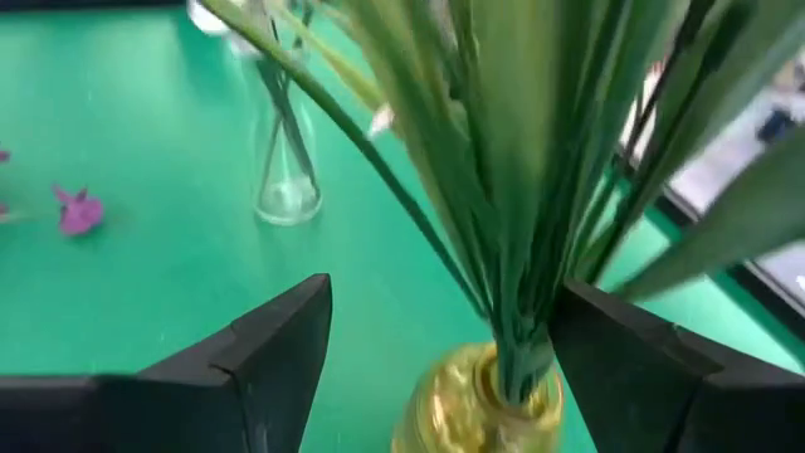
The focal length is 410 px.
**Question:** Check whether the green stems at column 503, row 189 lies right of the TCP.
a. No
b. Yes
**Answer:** b

